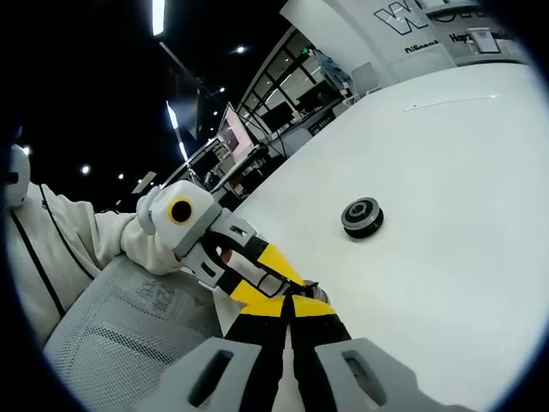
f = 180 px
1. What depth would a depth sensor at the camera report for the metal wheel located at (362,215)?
0.160 m
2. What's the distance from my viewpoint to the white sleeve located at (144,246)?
0.235 m
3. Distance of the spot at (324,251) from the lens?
0.188 m
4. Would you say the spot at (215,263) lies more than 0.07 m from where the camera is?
yes
